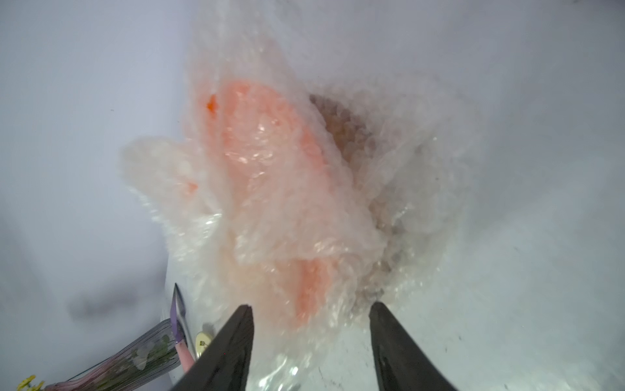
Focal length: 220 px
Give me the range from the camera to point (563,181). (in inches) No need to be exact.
approximately 3 inches

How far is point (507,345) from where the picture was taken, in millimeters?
approximately 109 millimeters

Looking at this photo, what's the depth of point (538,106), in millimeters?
approximately 88 millimeters

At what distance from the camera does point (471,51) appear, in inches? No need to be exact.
approximately 4 inches

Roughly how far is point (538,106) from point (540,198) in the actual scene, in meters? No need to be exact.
approximately 0.04 meters

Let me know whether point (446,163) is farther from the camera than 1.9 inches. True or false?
true

